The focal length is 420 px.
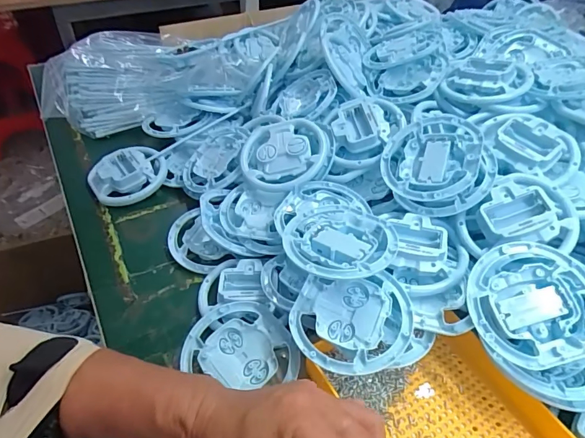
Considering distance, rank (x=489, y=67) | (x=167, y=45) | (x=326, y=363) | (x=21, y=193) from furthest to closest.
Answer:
(x=21, y=193) > (x=167, y=45) > (x=489, y=67) > (x=326, y=363)

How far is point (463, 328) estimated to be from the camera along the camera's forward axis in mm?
367

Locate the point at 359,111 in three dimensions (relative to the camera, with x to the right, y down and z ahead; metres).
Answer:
(0.082, -0.132, 0.515)

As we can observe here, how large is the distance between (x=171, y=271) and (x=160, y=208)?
0.360ft

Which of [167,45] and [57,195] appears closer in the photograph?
[167,45]

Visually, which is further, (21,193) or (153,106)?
(21,193)

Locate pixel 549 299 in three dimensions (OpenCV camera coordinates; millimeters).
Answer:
(216, 68, 353)

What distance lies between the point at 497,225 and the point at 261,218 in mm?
241

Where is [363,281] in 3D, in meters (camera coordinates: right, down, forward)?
(0.064, 0.056, 0.379)

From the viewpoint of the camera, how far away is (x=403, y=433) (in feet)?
1.13

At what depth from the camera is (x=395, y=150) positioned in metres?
0.48

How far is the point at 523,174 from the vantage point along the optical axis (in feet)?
1.40

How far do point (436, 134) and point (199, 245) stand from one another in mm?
297

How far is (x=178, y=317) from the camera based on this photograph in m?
0.43

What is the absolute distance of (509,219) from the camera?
40.0cm

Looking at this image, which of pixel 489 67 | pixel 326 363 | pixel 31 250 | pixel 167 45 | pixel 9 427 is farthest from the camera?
pixel 31 250

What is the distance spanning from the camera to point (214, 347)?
38.8cm

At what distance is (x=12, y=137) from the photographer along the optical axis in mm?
1835

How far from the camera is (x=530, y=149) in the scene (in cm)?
43.3

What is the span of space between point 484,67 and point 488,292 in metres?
0.30

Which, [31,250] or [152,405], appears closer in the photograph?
[152,405]

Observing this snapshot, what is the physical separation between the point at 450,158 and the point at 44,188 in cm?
168.5

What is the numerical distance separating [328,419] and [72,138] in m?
0.58
